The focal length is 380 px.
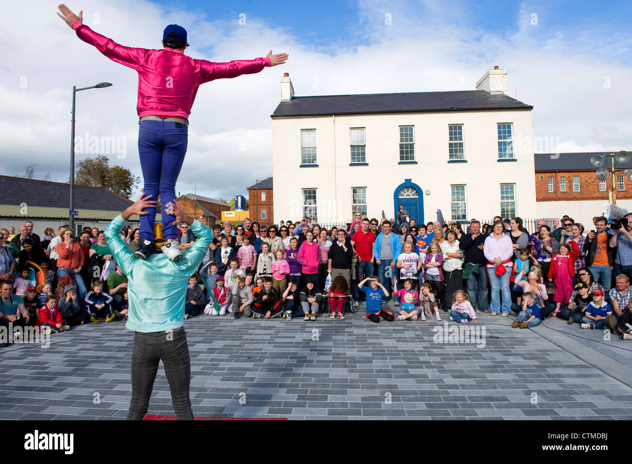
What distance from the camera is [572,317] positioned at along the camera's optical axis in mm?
7309

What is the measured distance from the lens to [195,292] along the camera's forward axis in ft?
29.3

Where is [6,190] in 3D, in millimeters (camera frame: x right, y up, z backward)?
(-23469, 3171, -28672)

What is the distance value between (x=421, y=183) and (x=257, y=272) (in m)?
12.3

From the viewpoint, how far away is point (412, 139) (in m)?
19.3

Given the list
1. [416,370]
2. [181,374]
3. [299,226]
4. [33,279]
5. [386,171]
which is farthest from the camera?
[386,171]

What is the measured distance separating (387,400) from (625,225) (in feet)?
22.8

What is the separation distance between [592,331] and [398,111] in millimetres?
14659

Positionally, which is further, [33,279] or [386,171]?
[386,171]

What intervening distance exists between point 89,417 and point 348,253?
247 inches

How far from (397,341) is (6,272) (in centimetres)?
730

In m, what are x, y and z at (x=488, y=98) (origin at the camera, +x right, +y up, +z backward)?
(9.13, 7.06, -20.03)

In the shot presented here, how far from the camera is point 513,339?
20.7 feet

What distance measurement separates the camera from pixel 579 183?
1847 inches

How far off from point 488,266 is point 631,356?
10.5 ft

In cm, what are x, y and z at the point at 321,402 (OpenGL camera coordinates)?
(5, -177, -392)

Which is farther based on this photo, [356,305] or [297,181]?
[297,181]

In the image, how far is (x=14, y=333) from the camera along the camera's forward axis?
653 centimetres

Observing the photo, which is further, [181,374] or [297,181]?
[297,181]

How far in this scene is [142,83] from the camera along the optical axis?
3.20 m

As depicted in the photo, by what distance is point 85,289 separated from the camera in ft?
27.3

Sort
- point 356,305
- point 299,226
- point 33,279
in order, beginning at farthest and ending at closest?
point 299,226, point 356,305, point 33,279

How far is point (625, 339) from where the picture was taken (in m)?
6.15
